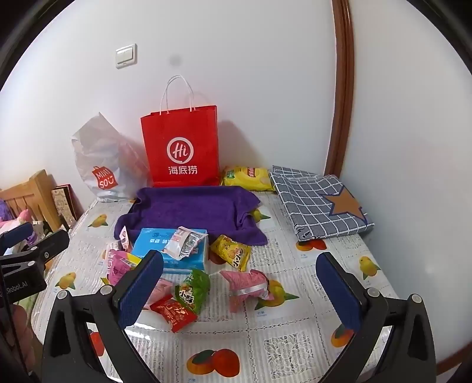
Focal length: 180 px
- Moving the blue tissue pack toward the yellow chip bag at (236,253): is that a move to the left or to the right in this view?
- Right.
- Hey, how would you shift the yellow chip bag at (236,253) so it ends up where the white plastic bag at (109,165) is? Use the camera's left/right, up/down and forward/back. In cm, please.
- Left by 39.9 cm, up by 21.5 cm, forward by 9.2 cm.
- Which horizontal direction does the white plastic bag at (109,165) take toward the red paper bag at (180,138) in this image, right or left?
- Right.
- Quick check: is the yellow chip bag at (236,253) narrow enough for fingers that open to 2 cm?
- No.
